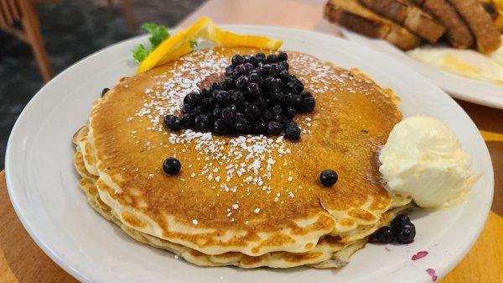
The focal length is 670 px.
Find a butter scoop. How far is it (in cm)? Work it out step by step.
Pixel: (426, 163)
Opposite edges: (391, 132), (464, 197)
Apparent size = √((464 - 391)² + (197 - 132)²) = 98 px
True size ≈ 5.3 cm
Depth = focal length · true size / apparent size = 670 · 5.3 / 98 = 36.2 cm
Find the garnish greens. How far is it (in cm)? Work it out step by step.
Pixel: (152, 39)
Opposite edges: (136, 60), (162, 26)
Apparent size = √((162 - 136)² + (60 - 26)²) = 43 px
True size ≈ 3.1 cm
Depth = focal length · true size / apparent size = 670 · 3.1 / 43 = 48.3 cm
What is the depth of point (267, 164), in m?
0.371
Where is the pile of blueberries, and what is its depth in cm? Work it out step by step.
Pixel: (248, 99)
Opposite edges: (164, 119), (303, 87)
Apparent size = √((303 - 164)² + (119 - 87)²) = 143 px
True size ≈ 8.5 cm
Depth = focal length · true size / apparent size = 670 · 8.5 / 143 = 39.8 cm
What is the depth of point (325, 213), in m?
0.353
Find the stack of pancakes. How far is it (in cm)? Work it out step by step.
Pixel: (241, 169)
Opposite edges: (75, 159), (407, 199)
Apparent size = √((407 - 75)² + (199 - 159)²) = 334 px
True size ≈ 18.5 cm
Depth = focal length · true size / apparent size = 670 · 18.5 / 334 = 37.1 cm
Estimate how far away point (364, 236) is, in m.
0.352
